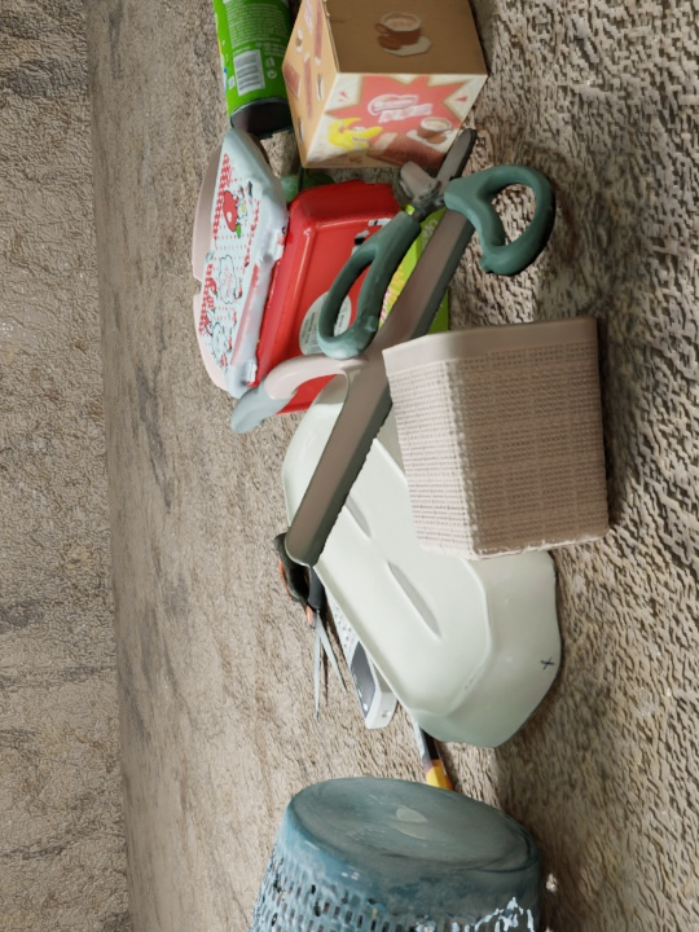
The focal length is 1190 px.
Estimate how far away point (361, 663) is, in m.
0.961
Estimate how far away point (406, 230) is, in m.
0.644
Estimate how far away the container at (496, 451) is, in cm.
60.6
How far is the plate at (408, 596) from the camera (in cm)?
73.1
